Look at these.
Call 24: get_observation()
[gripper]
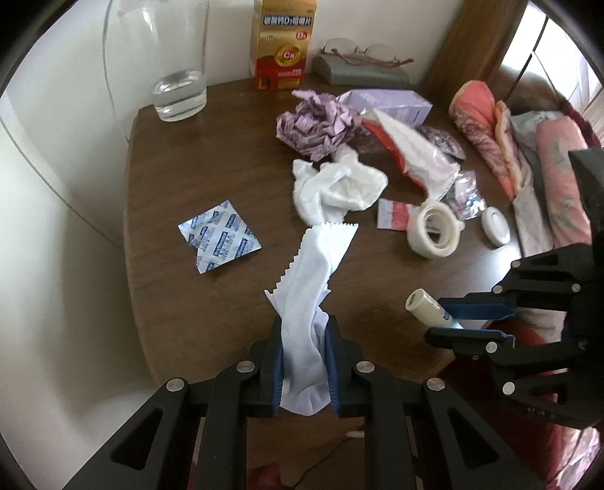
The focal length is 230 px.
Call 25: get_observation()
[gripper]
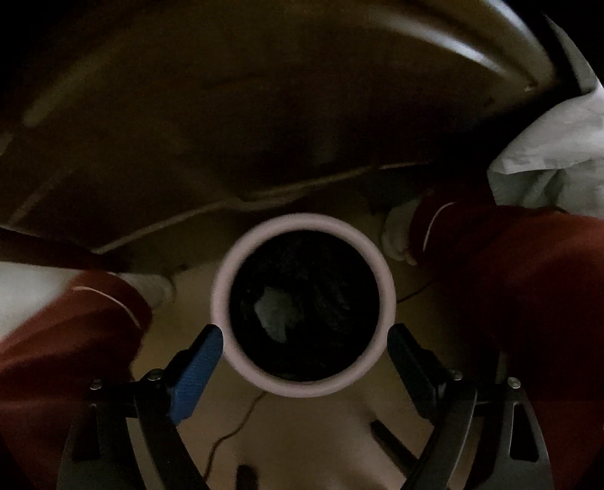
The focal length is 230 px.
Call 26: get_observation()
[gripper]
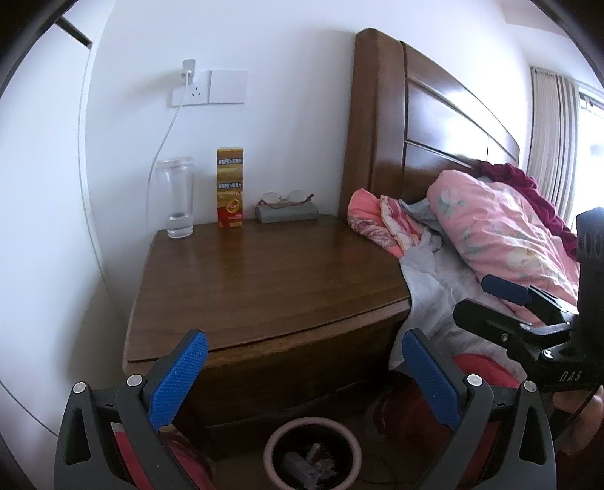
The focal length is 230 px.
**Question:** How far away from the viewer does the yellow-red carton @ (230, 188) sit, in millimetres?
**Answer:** Roughly 463 mm

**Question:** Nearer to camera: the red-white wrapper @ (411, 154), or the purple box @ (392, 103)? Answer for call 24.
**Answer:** The red-white wrapper

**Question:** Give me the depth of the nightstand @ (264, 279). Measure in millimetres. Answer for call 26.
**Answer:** Roughly 344 mm

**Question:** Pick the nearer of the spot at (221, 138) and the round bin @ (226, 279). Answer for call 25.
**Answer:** The spot at (221, 138)

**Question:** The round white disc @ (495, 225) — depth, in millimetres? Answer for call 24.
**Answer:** Roughly 196 mm

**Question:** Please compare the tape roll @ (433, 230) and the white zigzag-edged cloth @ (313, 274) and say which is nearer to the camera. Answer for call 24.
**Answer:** The white zigzag-edged cloth

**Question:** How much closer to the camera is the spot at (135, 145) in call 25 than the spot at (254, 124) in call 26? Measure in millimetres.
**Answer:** 410 mm

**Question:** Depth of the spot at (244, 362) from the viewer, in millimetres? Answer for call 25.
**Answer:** Roughly 193 mm

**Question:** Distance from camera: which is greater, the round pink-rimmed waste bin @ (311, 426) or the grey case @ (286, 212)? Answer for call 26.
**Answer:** The grey case

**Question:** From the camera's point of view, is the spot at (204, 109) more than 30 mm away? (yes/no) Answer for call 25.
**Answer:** Yes

